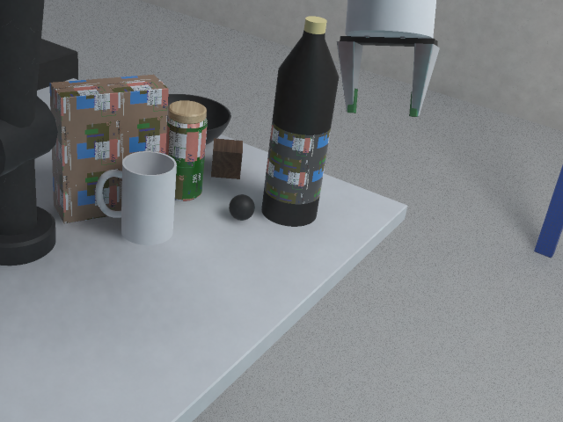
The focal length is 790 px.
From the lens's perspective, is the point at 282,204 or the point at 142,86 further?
the point at 282,204

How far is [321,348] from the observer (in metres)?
2.084

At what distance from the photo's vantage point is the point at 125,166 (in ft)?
3.543

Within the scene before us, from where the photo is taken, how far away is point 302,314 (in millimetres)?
1062

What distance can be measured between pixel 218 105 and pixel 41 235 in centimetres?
50.5

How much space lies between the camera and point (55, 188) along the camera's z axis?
1153 millimetres

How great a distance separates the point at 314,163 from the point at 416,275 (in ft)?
4.439

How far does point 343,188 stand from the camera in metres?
1.339

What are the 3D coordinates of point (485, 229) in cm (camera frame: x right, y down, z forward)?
(70.7, 6.3, 274.0)

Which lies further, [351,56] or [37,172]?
[37,172]

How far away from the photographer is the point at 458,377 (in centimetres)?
204.7

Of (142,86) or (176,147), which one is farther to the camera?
(176,147)

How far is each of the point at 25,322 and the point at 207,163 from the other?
0.500 m

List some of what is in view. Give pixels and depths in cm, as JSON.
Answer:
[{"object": "ball", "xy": [242, 207], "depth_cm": 118.4}, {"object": "jar", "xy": [186, 147], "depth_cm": 118.6}, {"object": "box", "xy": [102, 137], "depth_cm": 110.4}, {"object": "cube", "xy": [227, 158], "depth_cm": 130.3}]

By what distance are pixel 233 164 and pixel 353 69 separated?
22.86 inches

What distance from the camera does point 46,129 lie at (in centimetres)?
100.5

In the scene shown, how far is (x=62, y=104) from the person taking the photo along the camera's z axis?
1051mm

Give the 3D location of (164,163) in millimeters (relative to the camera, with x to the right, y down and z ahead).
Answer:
(-168, -69, 1129)
